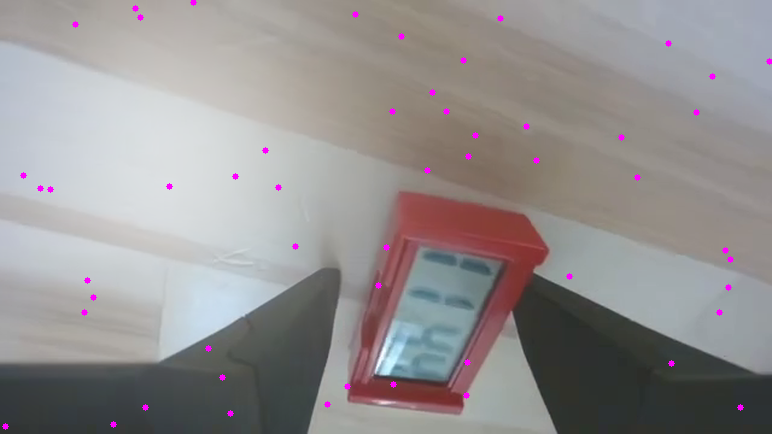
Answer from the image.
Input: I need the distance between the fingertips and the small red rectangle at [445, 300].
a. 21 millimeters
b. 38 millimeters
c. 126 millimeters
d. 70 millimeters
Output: a
